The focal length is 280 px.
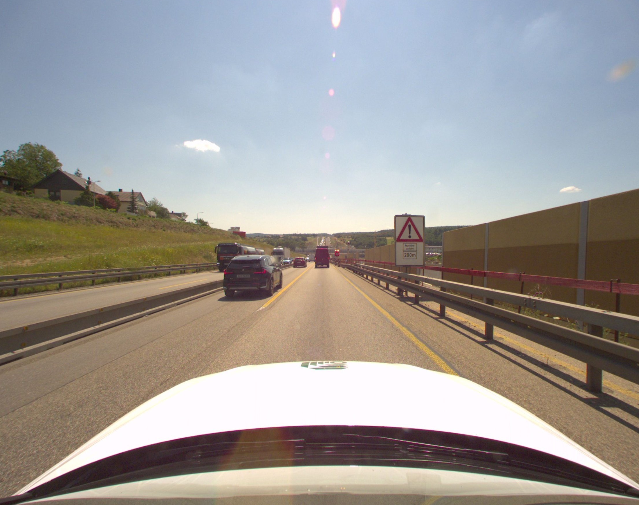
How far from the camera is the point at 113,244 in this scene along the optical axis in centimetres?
3652

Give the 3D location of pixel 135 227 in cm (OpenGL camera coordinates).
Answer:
(-3734, 495, -5723)

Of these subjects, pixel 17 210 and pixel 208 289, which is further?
pixel 17 210

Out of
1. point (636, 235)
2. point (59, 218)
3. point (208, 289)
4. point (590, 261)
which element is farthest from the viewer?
point (59, 218)

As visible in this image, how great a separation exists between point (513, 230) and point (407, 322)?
8.35 m

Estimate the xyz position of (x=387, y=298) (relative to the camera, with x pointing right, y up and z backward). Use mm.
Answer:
(2479, -1660, -10211)

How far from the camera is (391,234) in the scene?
1115cm

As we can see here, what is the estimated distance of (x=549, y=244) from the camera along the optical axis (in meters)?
9.79

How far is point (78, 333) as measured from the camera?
5.38 metres

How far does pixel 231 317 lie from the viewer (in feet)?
23.3

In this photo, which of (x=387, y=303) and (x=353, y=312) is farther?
(x=387, y=303)

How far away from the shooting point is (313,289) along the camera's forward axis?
1291cm

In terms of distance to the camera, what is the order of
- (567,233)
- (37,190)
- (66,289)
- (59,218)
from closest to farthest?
(567,233)
(66,289)
(59,218)
(37,190)

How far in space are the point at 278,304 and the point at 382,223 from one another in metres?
5.08

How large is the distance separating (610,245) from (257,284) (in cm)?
1043

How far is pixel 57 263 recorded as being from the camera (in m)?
18.4

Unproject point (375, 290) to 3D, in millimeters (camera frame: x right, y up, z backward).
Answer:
(2492, -1668, -12433)

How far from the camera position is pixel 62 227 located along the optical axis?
39.4m

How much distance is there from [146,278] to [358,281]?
15.5 meters

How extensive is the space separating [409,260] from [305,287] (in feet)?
17.1

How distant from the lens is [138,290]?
45.5 feet

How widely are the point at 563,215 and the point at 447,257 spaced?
347 inches

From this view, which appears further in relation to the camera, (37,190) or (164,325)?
(37,190)
